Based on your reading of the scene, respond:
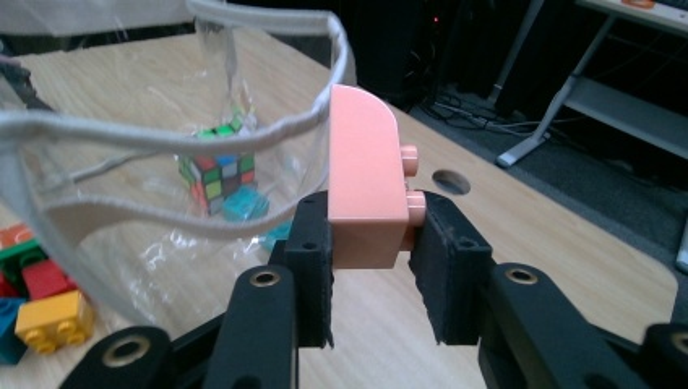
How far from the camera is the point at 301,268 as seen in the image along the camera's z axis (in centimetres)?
7.1

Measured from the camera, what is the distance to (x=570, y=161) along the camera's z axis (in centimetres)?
181.4

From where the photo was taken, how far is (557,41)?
5.831ft

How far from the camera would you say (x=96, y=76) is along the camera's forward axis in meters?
0.489

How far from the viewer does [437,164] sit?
46.7 centimetres

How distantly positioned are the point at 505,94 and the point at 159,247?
7.060ft

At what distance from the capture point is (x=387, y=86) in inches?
71.16

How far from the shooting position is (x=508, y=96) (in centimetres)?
202.4

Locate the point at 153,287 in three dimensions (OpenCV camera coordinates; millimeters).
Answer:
(-151, 73, 280)

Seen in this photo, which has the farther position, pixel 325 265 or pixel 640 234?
pixel 640 234

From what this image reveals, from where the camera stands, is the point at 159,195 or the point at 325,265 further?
the point at 159,195

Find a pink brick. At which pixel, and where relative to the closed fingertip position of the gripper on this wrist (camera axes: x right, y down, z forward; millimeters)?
(365, 185), offset (-3, -11, -25)

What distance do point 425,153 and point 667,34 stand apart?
5.557 ft

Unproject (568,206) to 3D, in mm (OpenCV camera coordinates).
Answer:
(987, 47, 1532)

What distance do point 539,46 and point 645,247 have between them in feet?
3.538

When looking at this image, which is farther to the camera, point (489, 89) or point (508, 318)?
point (489, 89)

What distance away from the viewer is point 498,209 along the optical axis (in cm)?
41.9

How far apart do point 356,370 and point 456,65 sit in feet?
7.225
